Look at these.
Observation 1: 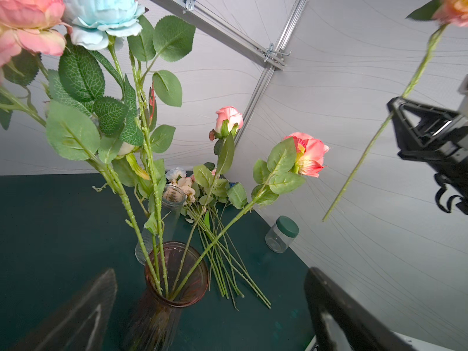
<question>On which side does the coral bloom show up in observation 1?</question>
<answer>Right</answer>
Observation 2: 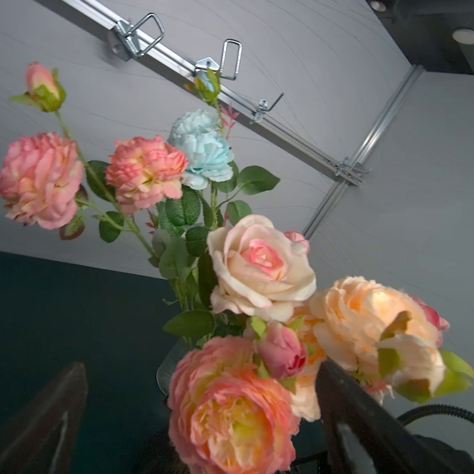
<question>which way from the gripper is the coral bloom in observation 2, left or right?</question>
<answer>Left</answer>
